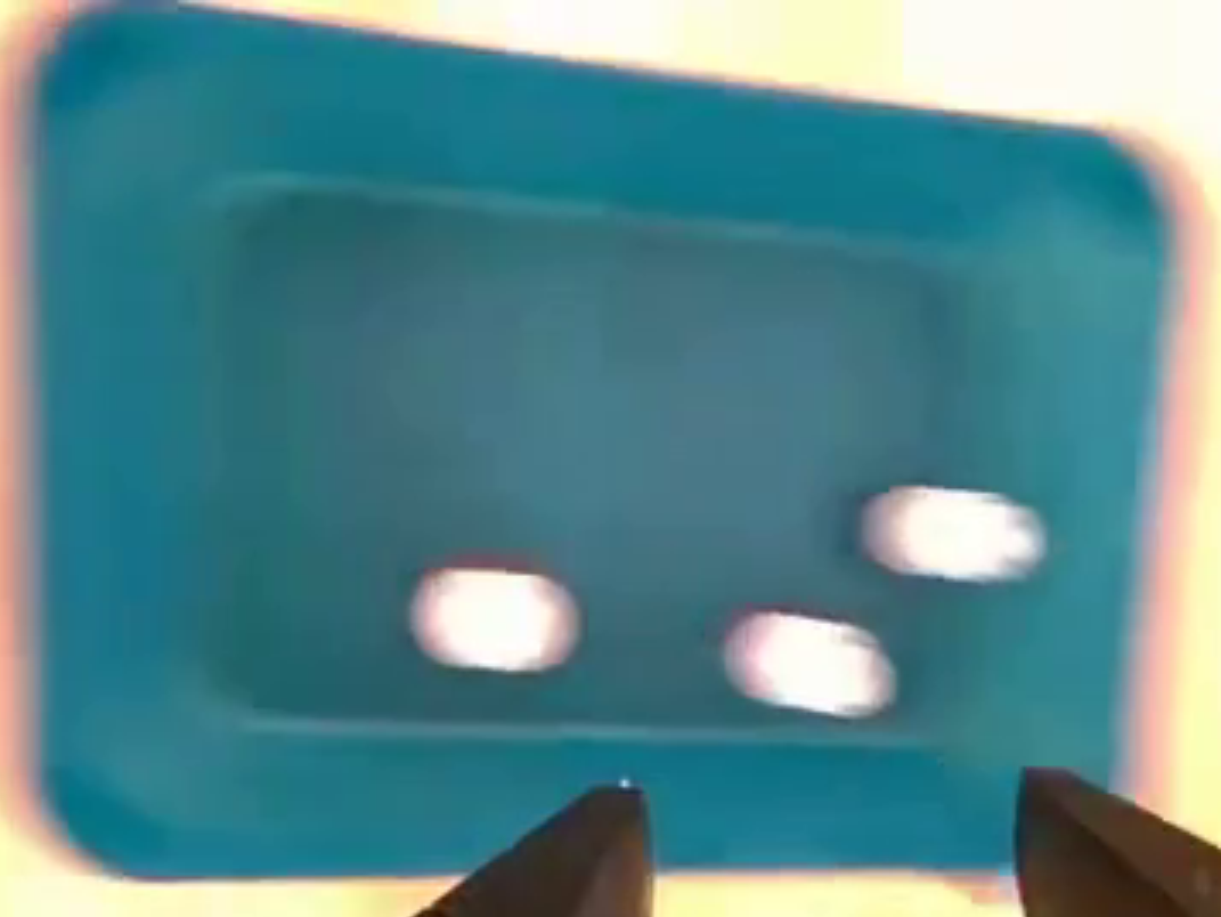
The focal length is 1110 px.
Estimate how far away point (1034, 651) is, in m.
0.263
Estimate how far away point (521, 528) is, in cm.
23.1
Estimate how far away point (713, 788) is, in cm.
25.0
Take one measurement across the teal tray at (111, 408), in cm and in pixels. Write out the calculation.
Actual size ≈ 23.9 cm
Edges: (32, 439), (1154, 439)
Size in pixels = 1154 − 32 = 1122 px
